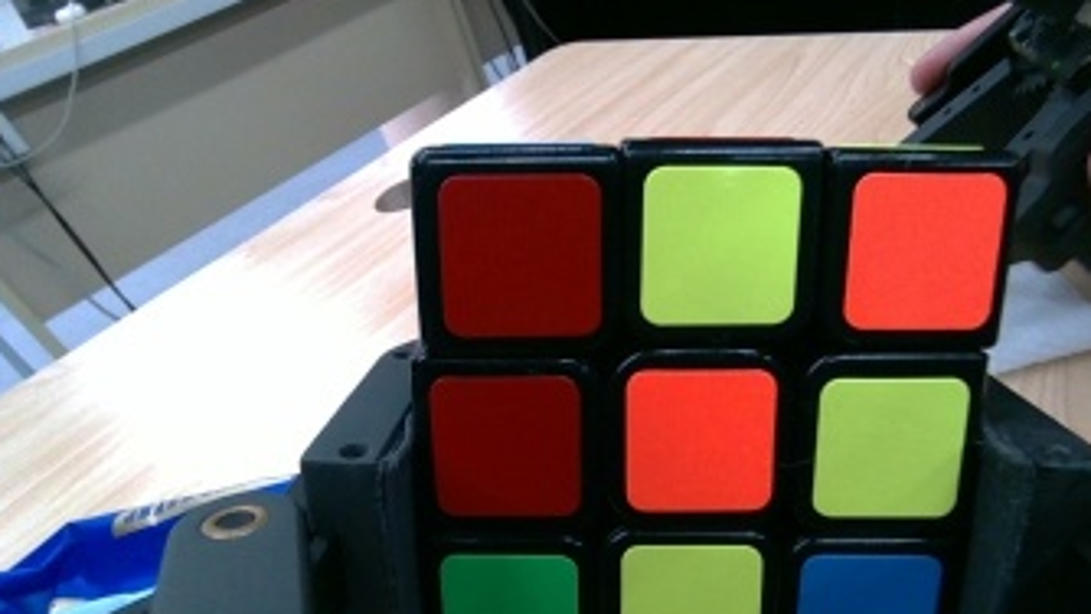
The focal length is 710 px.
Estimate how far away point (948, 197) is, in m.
0.070
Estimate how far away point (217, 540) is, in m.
0.067
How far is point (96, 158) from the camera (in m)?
1.275
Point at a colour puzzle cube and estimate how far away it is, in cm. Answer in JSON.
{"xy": [713, 302], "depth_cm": 7.3}
